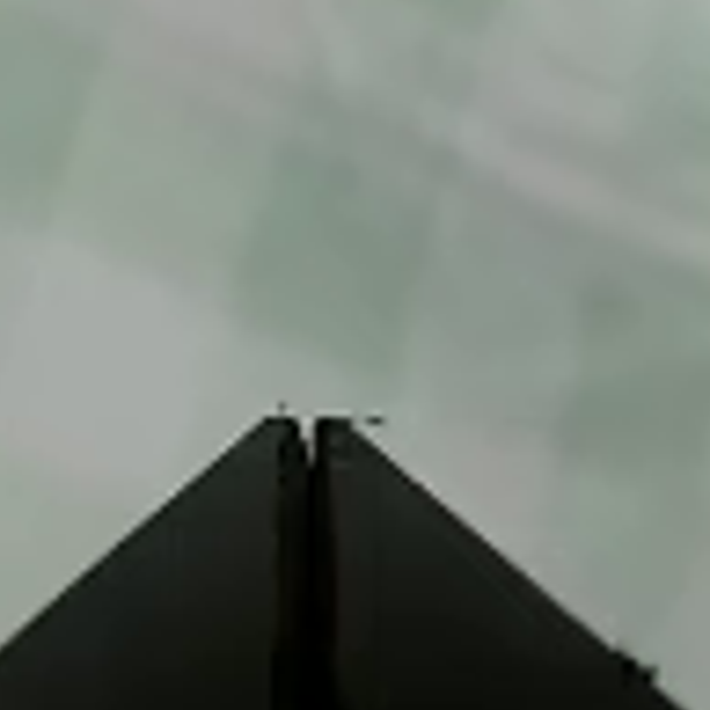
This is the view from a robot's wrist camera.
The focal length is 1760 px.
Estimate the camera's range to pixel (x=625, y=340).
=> 0.377 metres
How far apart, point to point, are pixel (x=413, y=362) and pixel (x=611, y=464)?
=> 0.051 metres
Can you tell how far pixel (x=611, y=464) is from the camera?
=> 0.372 metres
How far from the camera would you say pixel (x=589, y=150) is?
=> 0.378 metres
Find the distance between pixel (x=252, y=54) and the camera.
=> 0.343 metres
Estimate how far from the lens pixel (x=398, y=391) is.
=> 0.350 metres
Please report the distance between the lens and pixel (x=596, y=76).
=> 0.381 metres
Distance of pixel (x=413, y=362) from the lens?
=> 0.352 metres
